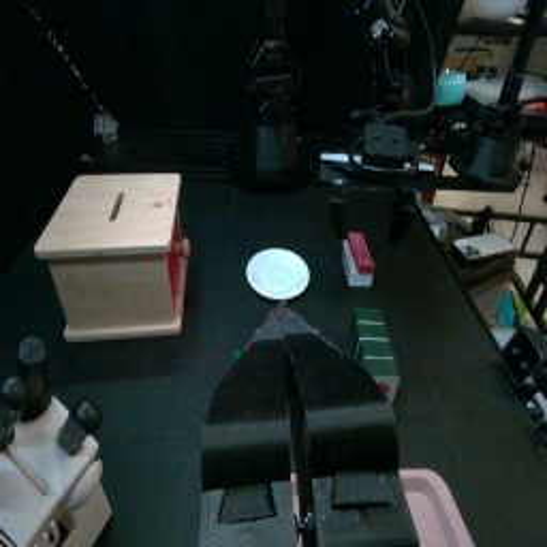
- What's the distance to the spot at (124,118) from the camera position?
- That's 76.9 cm.
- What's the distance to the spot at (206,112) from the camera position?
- That's 76.7 cm.
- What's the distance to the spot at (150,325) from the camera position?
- That's 39.8 cm.
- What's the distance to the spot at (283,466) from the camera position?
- That's 5.6 cm.
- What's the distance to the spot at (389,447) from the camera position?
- That's 5.7 cm.
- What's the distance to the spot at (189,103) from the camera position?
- That's 75.9 cm.
